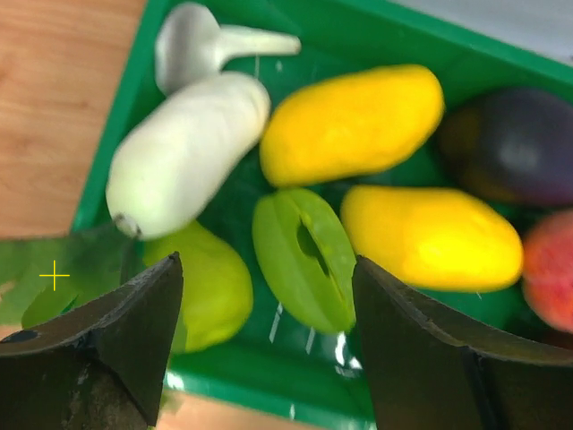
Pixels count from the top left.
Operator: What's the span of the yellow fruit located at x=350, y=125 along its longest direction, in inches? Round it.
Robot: Roughly 5 inches.
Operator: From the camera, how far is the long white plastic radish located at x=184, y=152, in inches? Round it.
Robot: Roughly 8 inches.
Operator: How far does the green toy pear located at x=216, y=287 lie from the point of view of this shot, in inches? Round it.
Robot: Roughly 8 inches.
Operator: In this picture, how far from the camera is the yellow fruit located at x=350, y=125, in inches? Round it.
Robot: Roughly 9 inches.
